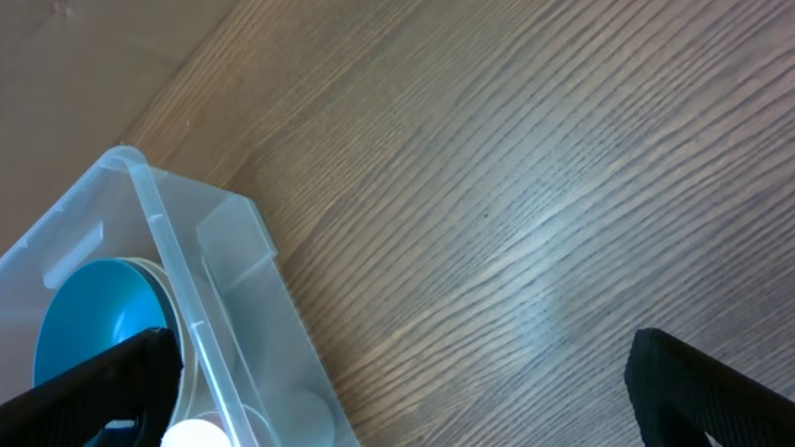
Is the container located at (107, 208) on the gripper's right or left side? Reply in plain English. Going by the photo, left.
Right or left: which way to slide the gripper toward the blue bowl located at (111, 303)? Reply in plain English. left
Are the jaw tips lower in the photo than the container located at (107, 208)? Yes.
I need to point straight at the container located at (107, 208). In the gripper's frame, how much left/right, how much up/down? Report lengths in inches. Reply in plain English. Move the gripper 9.6 inches to the left and 4.4 inches down.
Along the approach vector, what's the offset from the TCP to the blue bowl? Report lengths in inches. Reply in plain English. Something like 10.8 inches.
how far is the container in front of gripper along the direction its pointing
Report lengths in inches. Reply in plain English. I'd say 10.8 inches.
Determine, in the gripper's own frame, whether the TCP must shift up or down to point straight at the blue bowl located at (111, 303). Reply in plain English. In the end effector's frame, pointing straight at the blue bowl located at (111, 303) requires the gripper to move down.
